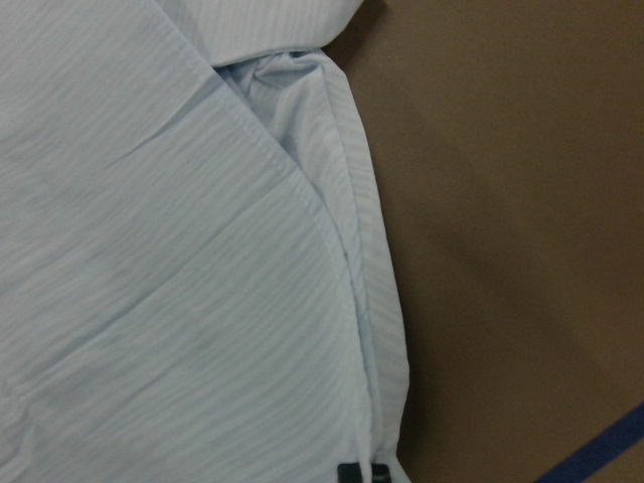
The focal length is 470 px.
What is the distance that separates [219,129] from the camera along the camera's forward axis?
209mm

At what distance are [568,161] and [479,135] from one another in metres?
0.035

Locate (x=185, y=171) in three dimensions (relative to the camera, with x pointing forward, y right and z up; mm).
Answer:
(211, -62, 31)

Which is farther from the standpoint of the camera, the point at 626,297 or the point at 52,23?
the point at 52,23

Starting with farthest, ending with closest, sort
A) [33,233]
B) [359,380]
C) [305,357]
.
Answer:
1. [33,233]
2. [305,357]
3. [359,380]

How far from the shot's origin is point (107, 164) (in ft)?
0.717

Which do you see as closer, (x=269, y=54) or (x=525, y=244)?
(x=525, y=244)

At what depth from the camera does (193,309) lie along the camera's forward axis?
0.204m

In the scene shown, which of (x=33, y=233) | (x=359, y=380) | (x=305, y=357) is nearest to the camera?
(x=359, y=380)

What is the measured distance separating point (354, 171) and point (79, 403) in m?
0.159

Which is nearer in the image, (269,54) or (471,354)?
(471,354)

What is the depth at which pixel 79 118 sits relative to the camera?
22.4 centimetres

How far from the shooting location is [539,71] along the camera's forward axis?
189 millimetres

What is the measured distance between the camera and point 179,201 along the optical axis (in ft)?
0.689

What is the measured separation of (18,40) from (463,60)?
218mm

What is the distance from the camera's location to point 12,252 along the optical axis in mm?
221

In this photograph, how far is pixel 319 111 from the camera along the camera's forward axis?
201 mm

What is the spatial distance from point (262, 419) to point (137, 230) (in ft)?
0.328

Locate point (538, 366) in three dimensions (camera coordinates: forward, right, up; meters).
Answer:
(0.179, 0.083, -0.049)

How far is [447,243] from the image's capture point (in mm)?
189

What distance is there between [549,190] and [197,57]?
0.164 metres

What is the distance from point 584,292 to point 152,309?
17.9 centimetres

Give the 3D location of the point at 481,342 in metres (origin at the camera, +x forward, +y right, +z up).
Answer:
(0.184, 0.062, -0.041)
